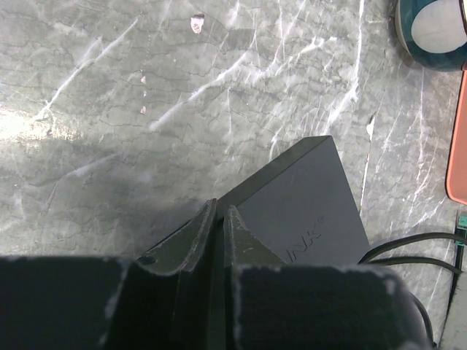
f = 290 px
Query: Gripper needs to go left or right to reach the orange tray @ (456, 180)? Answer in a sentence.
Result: Relative to my fingers, the orange tray @ (456, 180) is on my right.
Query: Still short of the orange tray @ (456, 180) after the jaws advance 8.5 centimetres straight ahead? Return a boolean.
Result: True
